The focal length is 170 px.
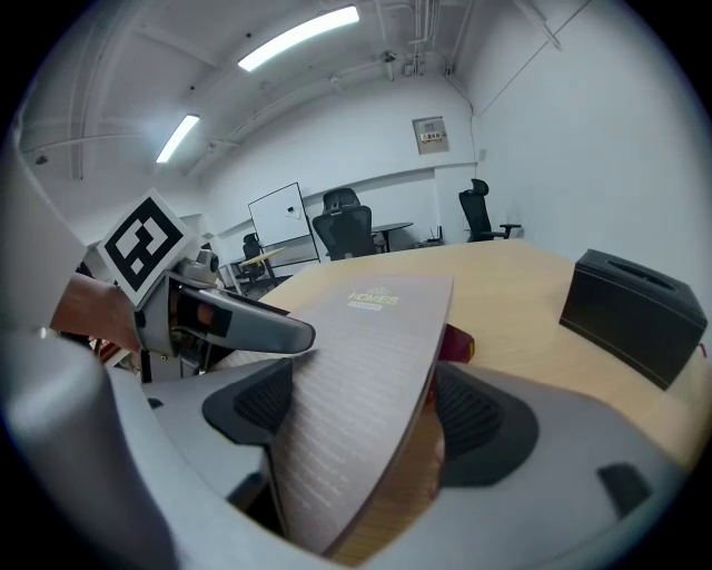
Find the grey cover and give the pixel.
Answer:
[356,367]

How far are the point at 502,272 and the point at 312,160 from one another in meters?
2.939

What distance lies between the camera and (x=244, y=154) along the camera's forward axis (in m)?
2.371

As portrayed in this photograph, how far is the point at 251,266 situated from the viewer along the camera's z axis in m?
2.887

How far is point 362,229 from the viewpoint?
133.0 centimetres

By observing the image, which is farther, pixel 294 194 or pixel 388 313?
pixel 294 194

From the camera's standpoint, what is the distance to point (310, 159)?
2265mm

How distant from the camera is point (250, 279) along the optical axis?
10.441ft

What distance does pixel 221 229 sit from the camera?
10.526ft

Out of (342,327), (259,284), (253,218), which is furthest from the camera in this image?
(259,284)

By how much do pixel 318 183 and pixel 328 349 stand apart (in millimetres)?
2887

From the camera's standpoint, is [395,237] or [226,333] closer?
[226,333]

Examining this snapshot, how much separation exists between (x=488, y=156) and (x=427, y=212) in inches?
45.36

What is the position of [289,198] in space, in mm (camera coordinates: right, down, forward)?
(-1195, -1358, 2447)

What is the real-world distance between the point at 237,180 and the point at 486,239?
4.256 m

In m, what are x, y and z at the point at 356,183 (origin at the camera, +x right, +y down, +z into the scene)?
(-0.102, -1.519, 2.361)

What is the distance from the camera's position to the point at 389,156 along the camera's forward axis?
2046 mm

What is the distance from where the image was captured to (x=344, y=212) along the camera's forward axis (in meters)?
1.247

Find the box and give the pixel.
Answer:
(632,313)
